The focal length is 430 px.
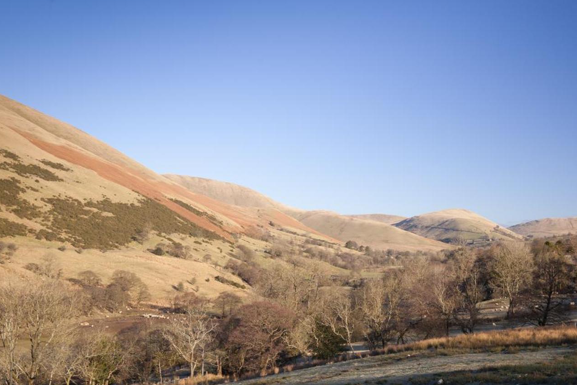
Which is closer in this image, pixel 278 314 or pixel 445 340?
pixel 445 340

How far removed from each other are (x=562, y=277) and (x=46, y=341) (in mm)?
59331

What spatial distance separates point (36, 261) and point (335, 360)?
60.5 metres

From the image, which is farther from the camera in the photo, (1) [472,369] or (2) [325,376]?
(2) [325,376]

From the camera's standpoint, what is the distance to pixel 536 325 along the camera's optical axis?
46705mm

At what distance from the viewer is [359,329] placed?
5695 cm

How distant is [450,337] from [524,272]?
3841 centimetres

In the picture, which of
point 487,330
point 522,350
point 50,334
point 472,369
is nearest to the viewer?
point 472,369

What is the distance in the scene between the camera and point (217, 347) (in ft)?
166

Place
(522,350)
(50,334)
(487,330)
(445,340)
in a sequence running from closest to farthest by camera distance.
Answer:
(522,350) → (445,340) → (50,334) → (487,330)

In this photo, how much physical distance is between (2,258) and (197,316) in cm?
4095

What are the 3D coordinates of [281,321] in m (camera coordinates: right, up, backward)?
(-0.61, -14.26, -46.71)

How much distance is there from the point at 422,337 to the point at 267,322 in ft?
81.1

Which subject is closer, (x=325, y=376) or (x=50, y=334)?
(x=325, y=376)

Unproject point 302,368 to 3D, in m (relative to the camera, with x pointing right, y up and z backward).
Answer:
(1.41, -15.76, -37.42)

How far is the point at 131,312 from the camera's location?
247 ft

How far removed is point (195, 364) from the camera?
50.6m

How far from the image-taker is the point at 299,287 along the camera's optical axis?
77363 mm

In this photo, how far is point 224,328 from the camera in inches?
2010

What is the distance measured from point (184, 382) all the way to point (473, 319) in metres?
32.2

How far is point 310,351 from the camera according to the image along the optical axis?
4819 cm

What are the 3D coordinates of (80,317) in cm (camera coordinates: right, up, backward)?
(-3012, -1872, -6681)

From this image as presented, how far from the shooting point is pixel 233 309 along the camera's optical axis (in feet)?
202
